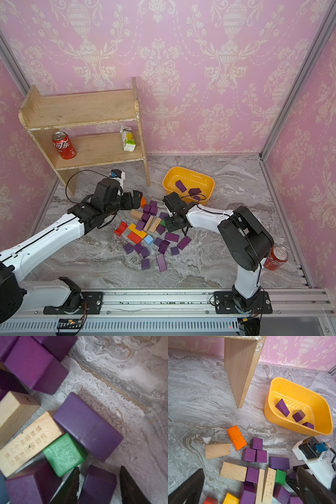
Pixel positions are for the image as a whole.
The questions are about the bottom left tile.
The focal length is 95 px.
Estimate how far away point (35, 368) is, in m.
0.070
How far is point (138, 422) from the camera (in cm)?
9.4
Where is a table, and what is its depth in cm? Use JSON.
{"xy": [167, 408], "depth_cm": 9.0}
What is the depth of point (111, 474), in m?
0.096
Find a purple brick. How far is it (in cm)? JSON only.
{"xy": [98, 485], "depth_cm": 8.1}
